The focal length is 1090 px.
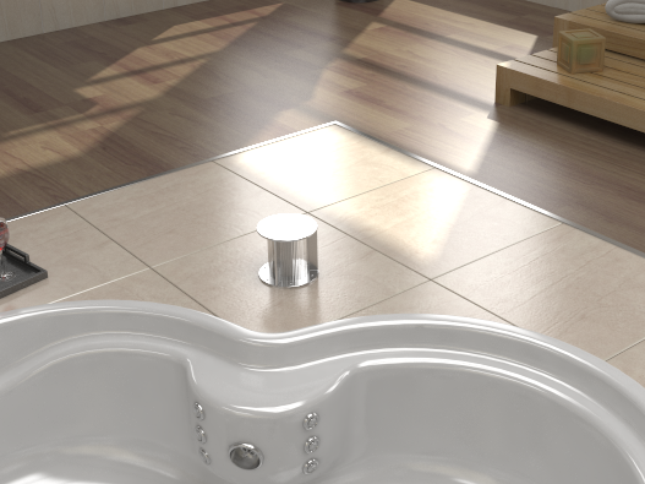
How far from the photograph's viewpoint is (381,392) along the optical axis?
2.49 m

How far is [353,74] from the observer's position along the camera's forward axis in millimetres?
4129

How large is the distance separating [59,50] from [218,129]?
120 centimetres

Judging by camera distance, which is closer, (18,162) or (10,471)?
(10,471)

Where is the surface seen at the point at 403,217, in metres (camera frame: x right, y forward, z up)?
(0.22, 3.00, 0.07)

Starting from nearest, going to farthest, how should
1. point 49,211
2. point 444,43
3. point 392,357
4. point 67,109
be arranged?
point 392,357
point 49,211
point 67,109
point 444,43

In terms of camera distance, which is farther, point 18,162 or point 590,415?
point 18,162

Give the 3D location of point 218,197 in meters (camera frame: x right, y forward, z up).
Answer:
(-0.30, 3.14, 0.13)

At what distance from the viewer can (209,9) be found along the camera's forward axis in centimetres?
503

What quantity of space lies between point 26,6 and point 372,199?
88.6 inches

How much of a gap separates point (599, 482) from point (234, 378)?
0.80 meters

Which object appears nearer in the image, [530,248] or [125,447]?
[125,447]

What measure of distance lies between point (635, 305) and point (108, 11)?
3108 mm

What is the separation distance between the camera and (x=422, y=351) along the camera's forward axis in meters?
2.49

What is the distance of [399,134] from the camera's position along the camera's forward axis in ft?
11.7

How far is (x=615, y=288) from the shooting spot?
2630 millimetres

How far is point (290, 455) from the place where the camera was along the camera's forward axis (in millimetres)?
2358

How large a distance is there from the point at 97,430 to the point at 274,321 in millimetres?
521

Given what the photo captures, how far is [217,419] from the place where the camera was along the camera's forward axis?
2.35 meters

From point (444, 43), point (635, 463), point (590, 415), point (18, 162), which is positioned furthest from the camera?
point (444, 43)

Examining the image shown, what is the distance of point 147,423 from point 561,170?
146 cm

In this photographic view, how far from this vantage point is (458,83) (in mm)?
4000

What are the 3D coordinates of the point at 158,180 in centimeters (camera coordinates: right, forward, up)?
(-49, 326, 18)
